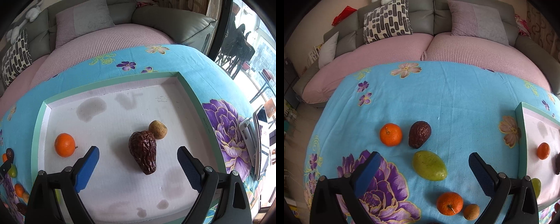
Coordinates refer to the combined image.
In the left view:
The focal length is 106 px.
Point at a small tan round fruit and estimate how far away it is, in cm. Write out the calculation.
Pixel: (158, 129)
Opposite edges: (151, 121), (164, 137)
Span in the image = √((164 - 151)² + (137 - 121)²) = 21 px
True span ≈ 2.7 cm
Distance from the camera = focal length × true span / span in the image = 106 × 2.7 / 21 = 13.6 cm
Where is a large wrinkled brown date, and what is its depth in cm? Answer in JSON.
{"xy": [143, 152], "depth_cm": 11.7}
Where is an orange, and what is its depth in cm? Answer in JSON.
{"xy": [65, 145], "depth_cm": 11.7}
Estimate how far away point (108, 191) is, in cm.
11.4
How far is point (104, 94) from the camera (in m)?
0.19
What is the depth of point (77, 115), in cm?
17.1
